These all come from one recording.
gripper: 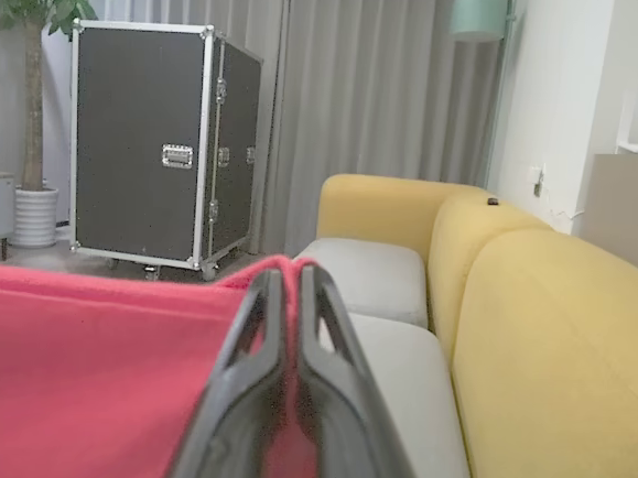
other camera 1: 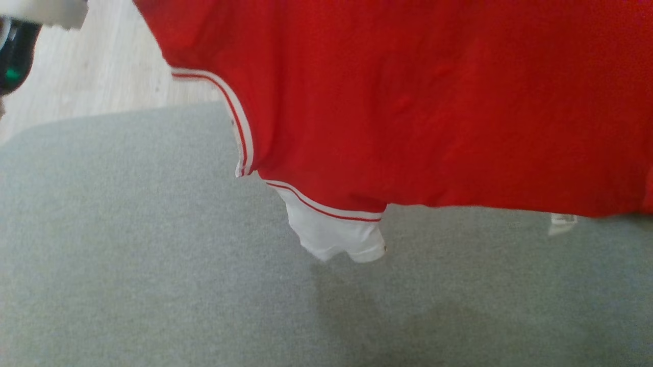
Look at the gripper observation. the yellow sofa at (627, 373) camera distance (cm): 57
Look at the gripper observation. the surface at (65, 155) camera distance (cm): 364
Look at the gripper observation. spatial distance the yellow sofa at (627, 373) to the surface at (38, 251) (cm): 327
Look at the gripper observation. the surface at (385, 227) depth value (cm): 278
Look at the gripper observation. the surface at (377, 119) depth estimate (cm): 356
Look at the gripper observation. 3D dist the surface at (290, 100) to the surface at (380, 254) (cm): 165
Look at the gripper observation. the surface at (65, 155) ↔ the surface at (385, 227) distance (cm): 231
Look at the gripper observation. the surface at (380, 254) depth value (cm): 241
